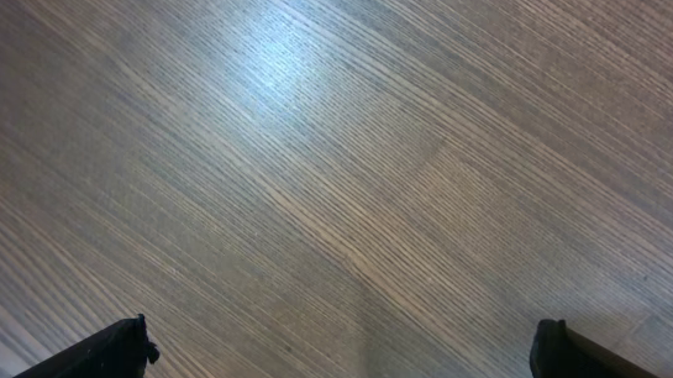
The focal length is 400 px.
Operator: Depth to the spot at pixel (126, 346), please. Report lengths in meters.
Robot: about 0.086 m
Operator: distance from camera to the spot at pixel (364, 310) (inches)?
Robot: about 10.3 in
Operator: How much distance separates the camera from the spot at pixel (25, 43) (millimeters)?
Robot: about 280 mm
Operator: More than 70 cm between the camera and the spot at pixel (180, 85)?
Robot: no
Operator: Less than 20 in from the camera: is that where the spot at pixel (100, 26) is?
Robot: yes
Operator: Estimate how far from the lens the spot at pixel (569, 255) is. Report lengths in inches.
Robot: about 9.6 in
